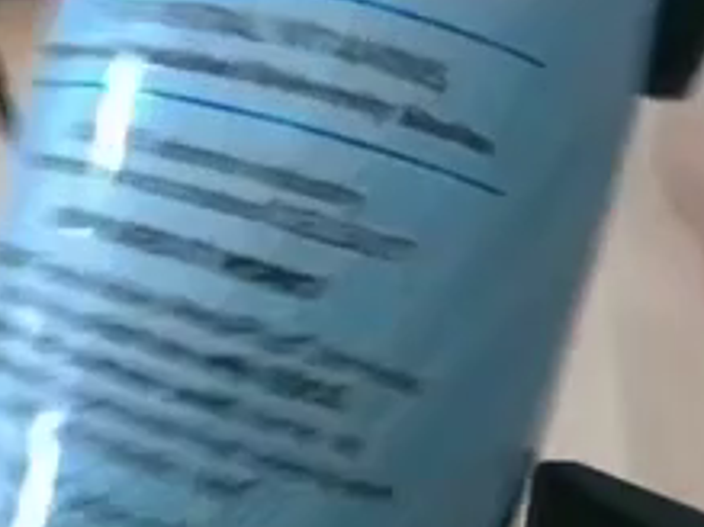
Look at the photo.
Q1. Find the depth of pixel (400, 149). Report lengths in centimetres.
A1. 8.6 centimetres

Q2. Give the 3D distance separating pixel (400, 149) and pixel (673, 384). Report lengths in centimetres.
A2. 28.5 centimetres

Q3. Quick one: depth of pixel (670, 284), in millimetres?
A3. 380 millimetres

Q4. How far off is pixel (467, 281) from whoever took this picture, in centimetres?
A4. 9.0 centimetres

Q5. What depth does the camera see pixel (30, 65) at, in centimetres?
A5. 49.8 centimetres

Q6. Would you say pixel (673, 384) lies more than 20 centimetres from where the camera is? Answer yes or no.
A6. Yes

